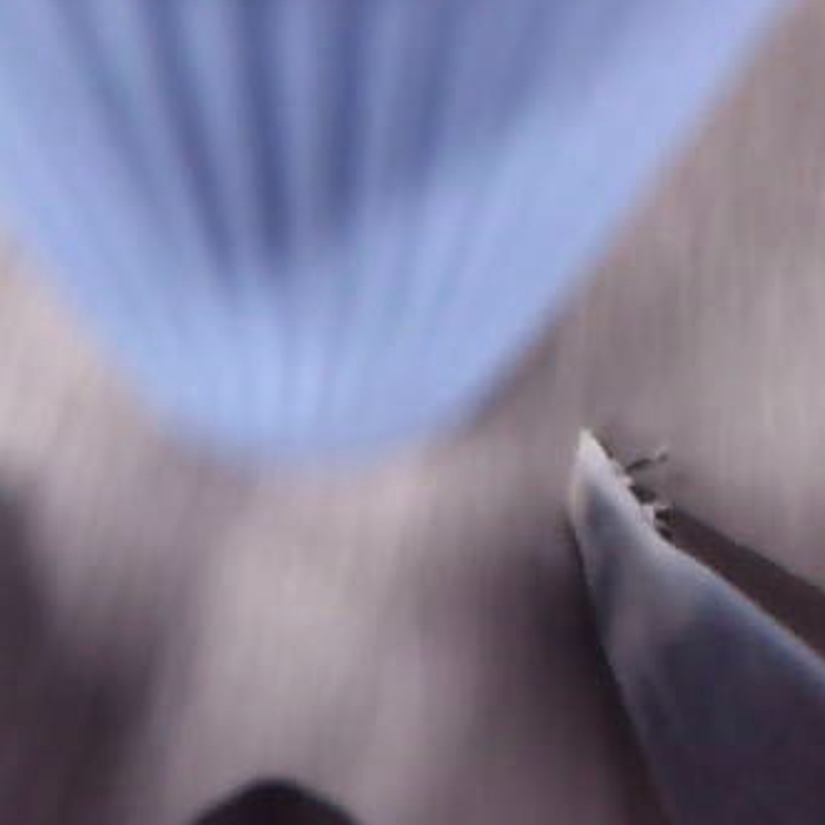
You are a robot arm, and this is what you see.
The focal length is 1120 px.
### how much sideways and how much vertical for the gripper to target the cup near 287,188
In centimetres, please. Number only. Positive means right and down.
[0.2, -5.3]

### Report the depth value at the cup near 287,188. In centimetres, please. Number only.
7.0

